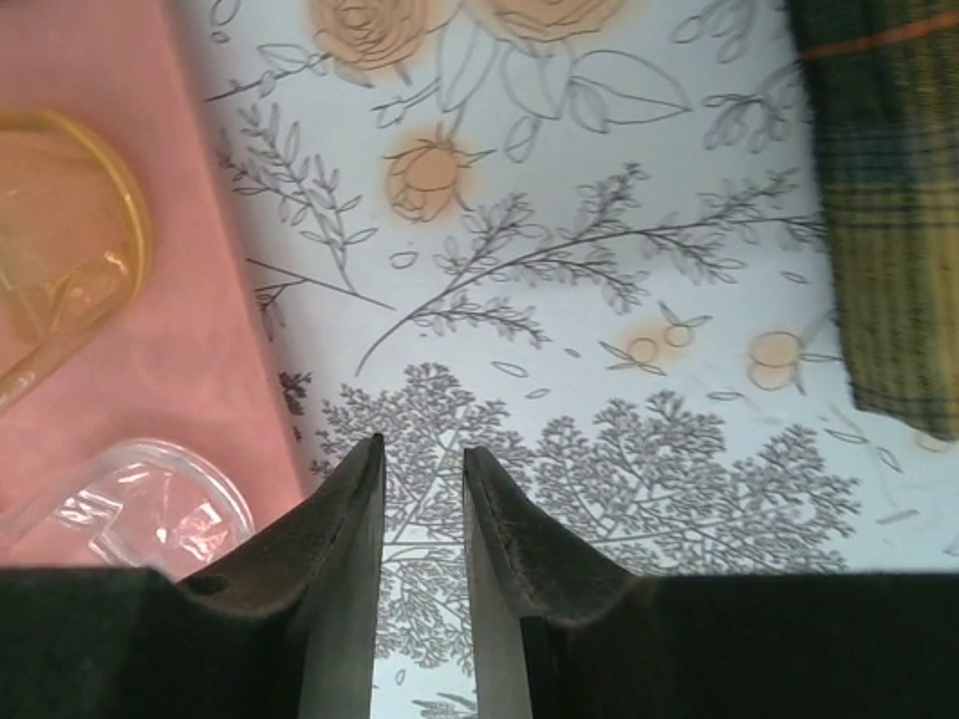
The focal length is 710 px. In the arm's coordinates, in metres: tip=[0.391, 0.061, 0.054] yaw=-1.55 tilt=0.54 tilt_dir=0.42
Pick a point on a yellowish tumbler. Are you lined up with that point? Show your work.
Yellowish tumbler: pixel (0, 230)
Where the gripper would land: (462, 382)
Offset right in the image ≈ -0.083 m
Offset up in the image ≈ 0.047 m
Image right, in the arm's axes = (cos(yaw), sin(yaw)) = (cos(-1.55), sin(-1.55)) = (0.021, -1.000)
Image up, in the arm's axes = (-sin(yaw), cos(yaw)) = (1.000, 0.021)
Move = offset right · image right + offset up · image up = -0.083 · (0.021, -1.000) + 0.047 · (1.000, 0.021) = (0.045, 0.084) m
Target = tip + move = (0.391, 0.061) + (0.045, 0.084) = (0.436, 0.145) m
Distance to move = √(0.045² + 0.084²) = 0.095 m
Lined up (within 0.02 m)? 0.095 ≥ 0.02, so no
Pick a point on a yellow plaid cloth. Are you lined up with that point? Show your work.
Yellow plaid cloth: pixel (900, 17)
Where the gripper would land: (462, 382)
Offset right in the image ≈ 0.075 m
Offset up in the image ≈ 0.083 m
Image right, in the arm's axes = (cos(yaw), sin(yaw)) = (cos(-1.55), sin(-1.55)) = (0.021, -1.000)
Image up, in the arm's axes = (-sin(yaw), cos(yaw)) = (1.000, 0.021)
Move = offset right · image right + offset up · image up = 0.075 · (0.021, -1.000) + 0.083 · (1.000, 0.021) = (0.085, -0.073) m
Target = tip + move = (0.391, 0.061) + (0.085, -0.073) = (0.476, -0.012) m
Distance to move = √(0.085² + (-0.073)²) = 0.112 m
Lined up (within 0.02 m)? 0.112 ≥ 0.02, so no
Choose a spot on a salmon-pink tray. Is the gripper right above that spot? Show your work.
Salmon-pink tray: pixel (85, 46)
Where the gripper would land: (462, 382)
Offset right in the image ≈ -0.091 m
Offset up in the image ≈ 0.083 m
Image right, in the arm's axes = (cos(yaw), sin(yaw)) = (cos(-1.55), sin(-1.55)) = (0.021, -1.000)
Image up, in the arm's axes = (-sin(yaw), cos(yaw)) = (1.000, 0.021)
Move = offset right · image right + offset up · image up = -0.091 · (0.021, -1.000) + 0.083 · (1.000, 0.021) = (0.081, 0.093) m
Target = tip + move = (0.391, 0.061) + (0.081, 0.093) = (0.472, 0.154) m
Distance to move = √(0.081² + 0.093²) = 0.123 m
Lined up (within 0.02 m)? 0.123 ≥ 0.02, so no
